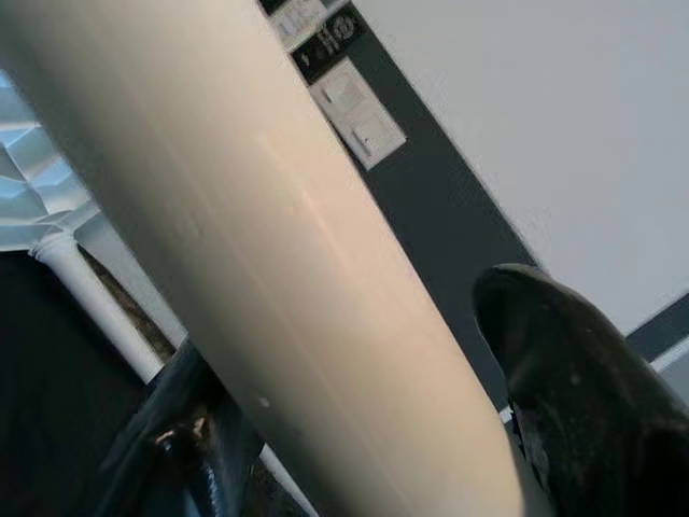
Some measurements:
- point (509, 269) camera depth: 3.5 inches
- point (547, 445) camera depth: 2.6 inches
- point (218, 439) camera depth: 2.3 inches
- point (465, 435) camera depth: 2.4 inches
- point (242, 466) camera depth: 2.7 inches
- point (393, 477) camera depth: 2.3 inches
